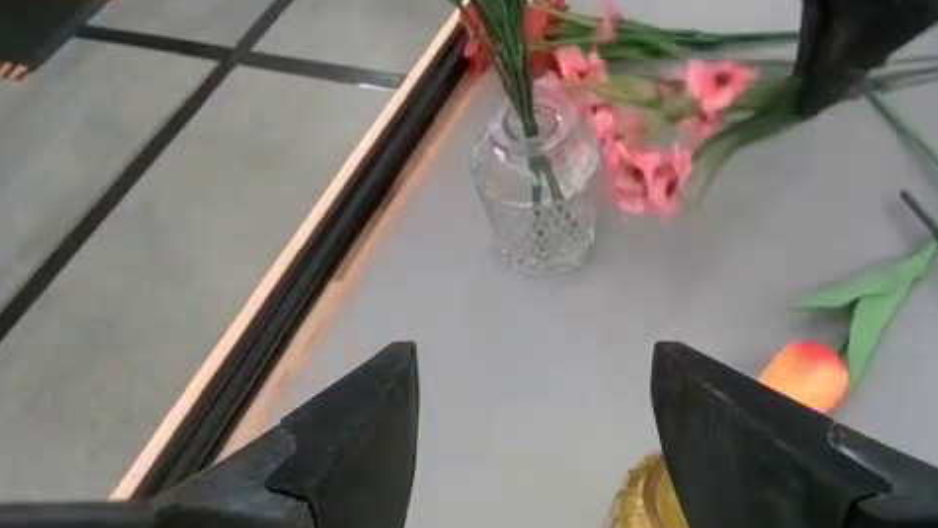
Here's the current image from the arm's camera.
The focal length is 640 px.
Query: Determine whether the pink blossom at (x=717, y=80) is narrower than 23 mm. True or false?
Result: false
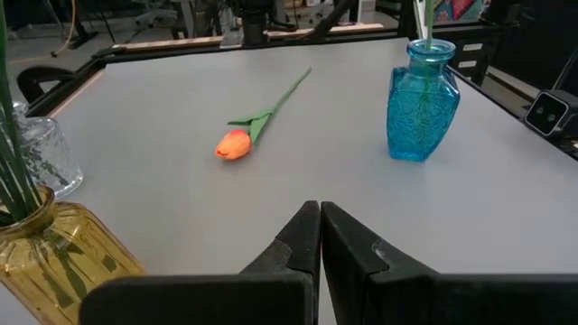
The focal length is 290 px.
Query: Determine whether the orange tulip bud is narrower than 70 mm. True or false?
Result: true
